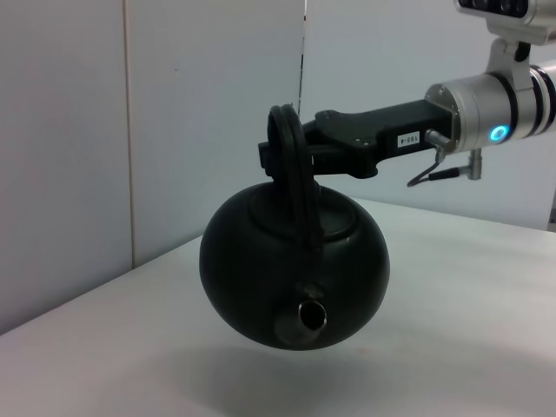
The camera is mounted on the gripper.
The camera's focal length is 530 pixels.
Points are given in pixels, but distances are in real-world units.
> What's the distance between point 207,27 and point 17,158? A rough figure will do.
28 cm
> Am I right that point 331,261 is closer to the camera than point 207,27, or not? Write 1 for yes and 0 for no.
1
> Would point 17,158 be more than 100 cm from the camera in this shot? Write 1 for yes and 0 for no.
0
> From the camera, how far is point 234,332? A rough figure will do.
46 cm
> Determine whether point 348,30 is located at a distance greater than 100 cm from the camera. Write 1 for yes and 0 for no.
0
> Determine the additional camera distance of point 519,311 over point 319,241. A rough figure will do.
21 cm
